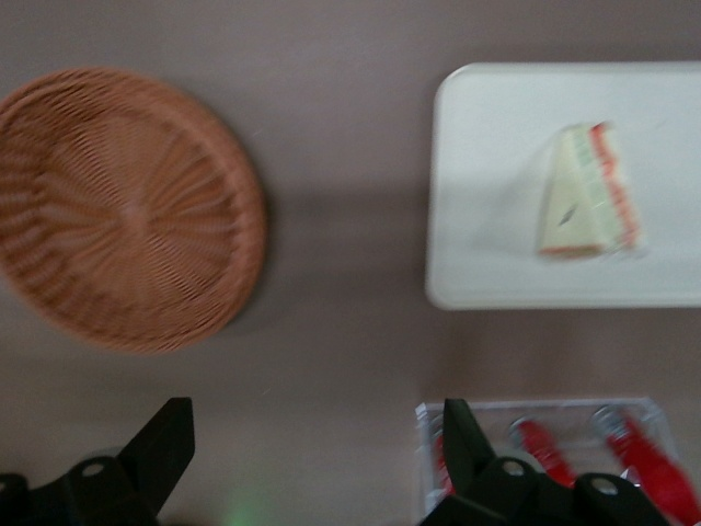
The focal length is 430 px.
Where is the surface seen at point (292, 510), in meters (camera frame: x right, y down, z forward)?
(-0.091, 0.363, 0.635)

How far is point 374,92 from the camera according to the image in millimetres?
437

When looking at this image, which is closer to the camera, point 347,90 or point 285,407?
point 347,90

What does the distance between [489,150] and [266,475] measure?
0.53 metres

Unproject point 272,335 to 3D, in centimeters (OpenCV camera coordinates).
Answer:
(-10.2, 8.4, 53.3)

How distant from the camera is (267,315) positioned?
523 mm

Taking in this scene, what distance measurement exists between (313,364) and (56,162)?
1.210 ft

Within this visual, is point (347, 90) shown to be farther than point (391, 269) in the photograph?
No

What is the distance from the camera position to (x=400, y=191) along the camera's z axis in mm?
472

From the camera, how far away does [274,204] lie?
47.6 cm

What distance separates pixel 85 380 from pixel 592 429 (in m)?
0.69

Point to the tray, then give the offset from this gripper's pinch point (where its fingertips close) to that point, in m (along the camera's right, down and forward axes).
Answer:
(482, 197), offset (0.155, -0.131, 0.308)

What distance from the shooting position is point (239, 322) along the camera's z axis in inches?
20.73

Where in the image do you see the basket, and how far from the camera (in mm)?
[119,208], 470 mm

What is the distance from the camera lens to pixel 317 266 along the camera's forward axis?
1.647 ft

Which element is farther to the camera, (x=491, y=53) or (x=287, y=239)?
(x=287, y=239)

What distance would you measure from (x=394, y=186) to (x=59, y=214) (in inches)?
14.74

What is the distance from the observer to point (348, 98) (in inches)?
17.28

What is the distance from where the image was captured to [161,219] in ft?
1.55
